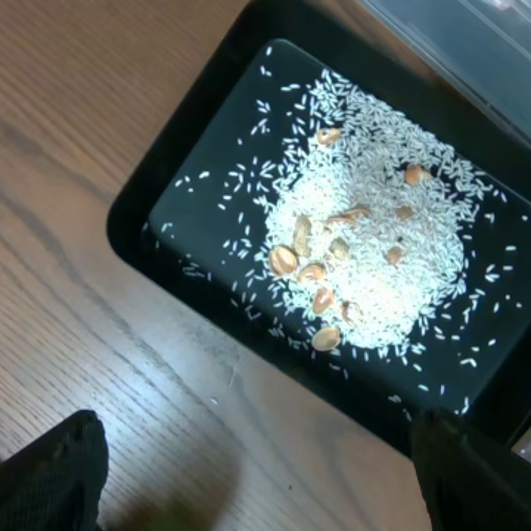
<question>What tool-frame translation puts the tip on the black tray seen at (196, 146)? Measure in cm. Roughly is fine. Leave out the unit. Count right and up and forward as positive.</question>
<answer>(-4, +0, +25)</answer>
